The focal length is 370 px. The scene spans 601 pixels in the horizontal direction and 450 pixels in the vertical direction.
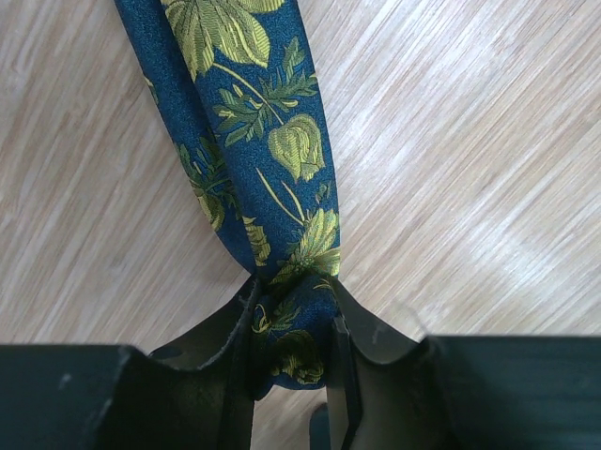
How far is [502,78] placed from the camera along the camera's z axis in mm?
128

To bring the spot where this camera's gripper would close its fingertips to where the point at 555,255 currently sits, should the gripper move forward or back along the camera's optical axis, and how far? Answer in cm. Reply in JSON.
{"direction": "forward", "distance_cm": 2.0}

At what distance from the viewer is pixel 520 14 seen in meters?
0.12

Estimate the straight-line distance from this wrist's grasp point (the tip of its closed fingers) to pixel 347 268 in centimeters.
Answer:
2.4

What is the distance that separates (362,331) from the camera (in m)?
0.08

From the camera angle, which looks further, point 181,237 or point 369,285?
point 369,285

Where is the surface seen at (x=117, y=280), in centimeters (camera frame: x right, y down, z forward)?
(-7.1, 2.1, 14.3)

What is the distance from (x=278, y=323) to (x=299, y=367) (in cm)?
1.4

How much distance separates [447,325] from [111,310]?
0.502 feet

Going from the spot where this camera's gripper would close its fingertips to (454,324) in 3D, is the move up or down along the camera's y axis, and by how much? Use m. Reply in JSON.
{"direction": "down", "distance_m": 0.030}

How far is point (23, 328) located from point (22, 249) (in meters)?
0.04

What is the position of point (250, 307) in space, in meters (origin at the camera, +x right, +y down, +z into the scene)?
(-0.014, 0.022, 0.100)

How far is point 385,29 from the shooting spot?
0.12m

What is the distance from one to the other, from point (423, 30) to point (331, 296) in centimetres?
9.0

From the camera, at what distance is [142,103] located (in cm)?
11.5

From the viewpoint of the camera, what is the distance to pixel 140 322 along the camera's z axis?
0.502 feet

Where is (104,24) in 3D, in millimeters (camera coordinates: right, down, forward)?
(-56, -58, 104)

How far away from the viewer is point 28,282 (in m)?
0.14

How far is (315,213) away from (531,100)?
0.09 m

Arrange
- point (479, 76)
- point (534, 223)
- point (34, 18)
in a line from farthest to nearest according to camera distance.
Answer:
point (534, 223), point (479, 76), point (34, 18)

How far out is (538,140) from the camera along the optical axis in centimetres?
14.1

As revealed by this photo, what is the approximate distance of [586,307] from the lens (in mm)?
188

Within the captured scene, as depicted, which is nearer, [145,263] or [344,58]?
[344,58]

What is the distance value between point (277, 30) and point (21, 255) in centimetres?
11.9

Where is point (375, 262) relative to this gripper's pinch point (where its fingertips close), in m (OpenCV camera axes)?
(0.035, -0.003, 0.007)

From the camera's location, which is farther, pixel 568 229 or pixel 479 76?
pixel 568 229

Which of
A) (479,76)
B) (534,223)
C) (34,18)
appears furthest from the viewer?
(534,223)
